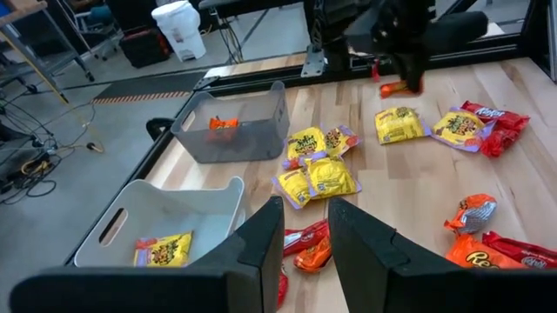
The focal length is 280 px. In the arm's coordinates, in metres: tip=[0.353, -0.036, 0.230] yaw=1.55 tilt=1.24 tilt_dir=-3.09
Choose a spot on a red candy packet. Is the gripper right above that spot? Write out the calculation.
Red candy packet: pixel (531, 255)
Where the gripper would land: below the image
Offset right in the image ≈ 0.193 m
Offset up in the image ≈ 0.079 m
Image right, in the arm's axes = (cos(yaw), sin(yaw)) = (cos(1.55), sin(1.55)) = (0.021, 1.000)
Image up, in the arm's axes = (-sin(yaw), cos(yaw)) = (-1.000, 0.021)
Move = offset right * image right + offset up * image up = 0.193 * (0.021, 1.000) + 0.079 * (-1.000, 0.021) = (-0.075, 0.195) m
Target = tip + move = (0.353, -0.036) + (-0.075, 0.195) = (0.278, 0.159) m
Distance to move = sqrt((-0.075)^2 + 0.195^2) = 0.209 m
Lined up (within 0.02 m)? 0.209 >= 0.02, so no
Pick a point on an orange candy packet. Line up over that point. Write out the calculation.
Orange candy packet: pixel (312, 259)
Where the gripper would land: below the image
Offset right in the image ≈ -0.020 m
Offset up in the image ≈ 0.107 m
Image right, in the arm's axes = (cos(yaw), sin(yaw)) = (cos(1.55), sin(1.55)) = (0.021, 1.000)
Image up, in the arm's axes = (-sin(yaw), cos(yaw)) = (-1.000, 0.021)
Move = offset right * image right + offset up * image up = -0.020 * (0.021, 1.000) + 0.107 * (-1.000, 0.021) = (-0.107, -0.018) m
Target = tip + move = (0.353, -0.036) + (-0.107, -0.018) = (0.246, -0.054) m
Distance to move = sqrt((-0.107)^2 + (-0.018)^2) = 0.109 m
Lined up already (within 0.02 m)? 0.109 >= 0.02, so no
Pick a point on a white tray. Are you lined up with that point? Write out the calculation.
White tray: pixel (151, 212)
Where the gripper would land: below the image
Offset right in the image ≈ -0.260 m
Offset up in the image ≈ 0.211 m
Image right, in the arm's axes = (cos(yaw), sin(yaw)) = (cos(1.55), sin(1.55)) = (0.021, 1.000)
Image up, in the arm's axes = (-sin(yaw), cos(yaw)) = (-1.000, 0.021)
Move = offset right * image right + offset up * image up = -0.260 * (0.021, 1.000) + 0.211 * (-1.000, 0.021) = (-0.216, -0.256) m
Target = tip + move = (0.353, -0.036) + (-0.216, -0.256) = (0.137, -0.292) m
Distance to move = sqrt((-0.216)^2 + (-0.256)^2) = 0.335 m
Lined up (within 0.02 m)? 0.335 >= 0.02, so no
